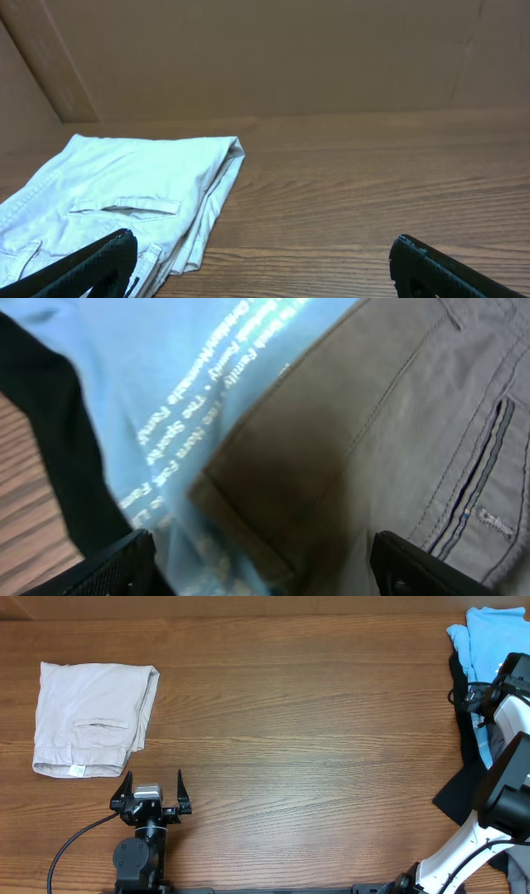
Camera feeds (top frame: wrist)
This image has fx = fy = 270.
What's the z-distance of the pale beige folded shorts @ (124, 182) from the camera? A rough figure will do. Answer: 35 centimeters.
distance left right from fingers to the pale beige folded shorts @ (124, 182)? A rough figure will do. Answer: Left by 18 centimeters.
